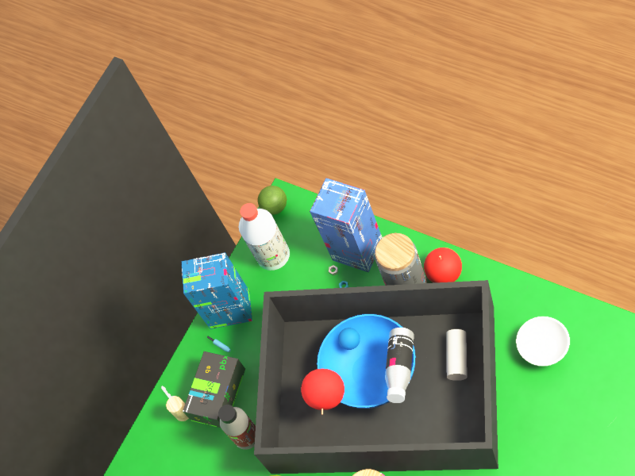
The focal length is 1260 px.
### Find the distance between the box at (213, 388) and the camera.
7.4 feet

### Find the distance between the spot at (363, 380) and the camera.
7.4 feet

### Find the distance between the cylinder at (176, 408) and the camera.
7.4 feet

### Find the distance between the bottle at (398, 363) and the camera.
7.0 feet

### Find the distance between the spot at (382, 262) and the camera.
7.2 feet

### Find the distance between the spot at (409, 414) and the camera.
7.3 feet

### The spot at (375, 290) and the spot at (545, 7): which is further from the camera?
the spot at (545, 7)

